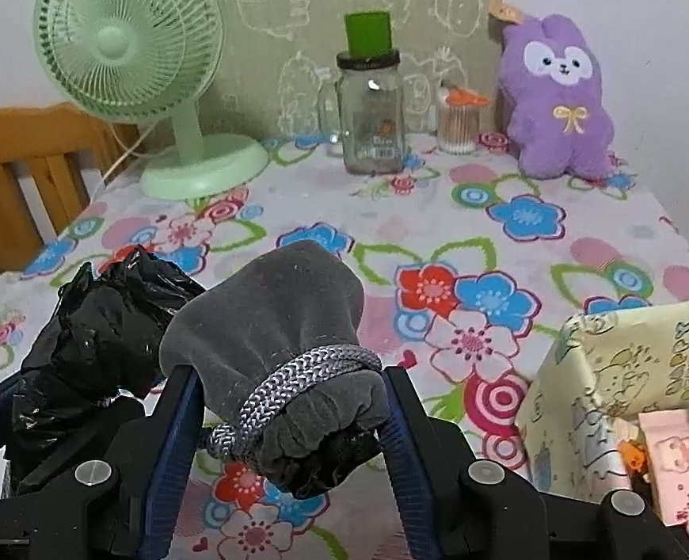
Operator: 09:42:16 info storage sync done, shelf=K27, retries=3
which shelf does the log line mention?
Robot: the log line gives the shelf as K27.
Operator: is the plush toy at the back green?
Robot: no, the plush toy is purple.
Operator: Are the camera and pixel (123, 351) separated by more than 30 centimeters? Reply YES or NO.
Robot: NO.
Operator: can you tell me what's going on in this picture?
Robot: a gripper is holding a grey velvety pouch tied with a cord over a flowery tablecloth, with a fan, a glass jar, a plush toy, a black plastic bag and a patterned box around it.
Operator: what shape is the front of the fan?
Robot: the front of the fan is round.
